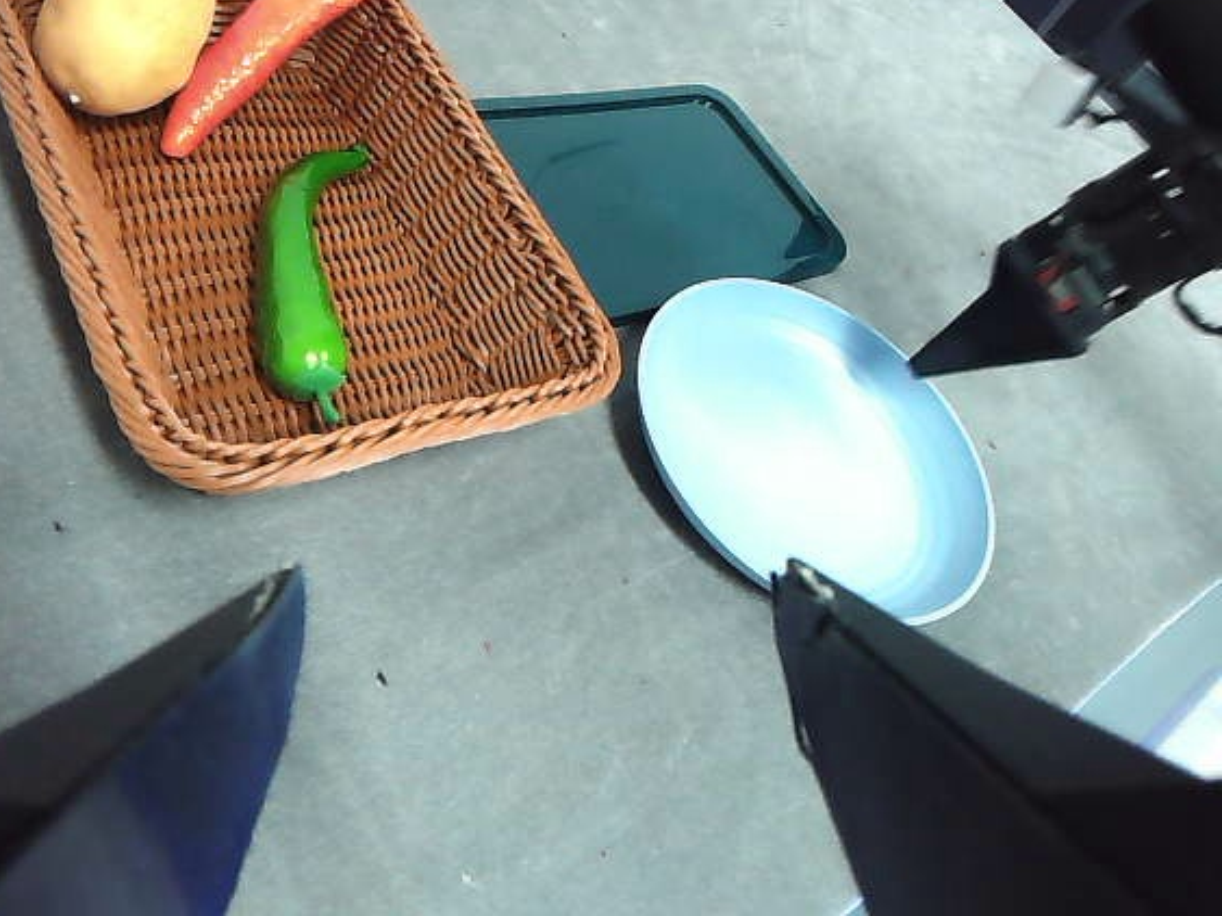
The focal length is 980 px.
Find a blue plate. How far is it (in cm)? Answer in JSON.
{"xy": [810, 443], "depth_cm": 51.2}
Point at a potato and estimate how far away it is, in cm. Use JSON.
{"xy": [126, 11], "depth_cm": 39.6}
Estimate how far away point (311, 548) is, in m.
0.373
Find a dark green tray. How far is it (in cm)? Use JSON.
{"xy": [650, 176], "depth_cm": 59.4}
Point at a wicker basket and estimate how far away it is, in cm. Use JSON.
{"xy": [74, 198], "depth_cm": 34.6}
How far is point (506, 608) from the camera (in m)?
0.390
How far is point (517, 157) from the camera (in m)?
0.556
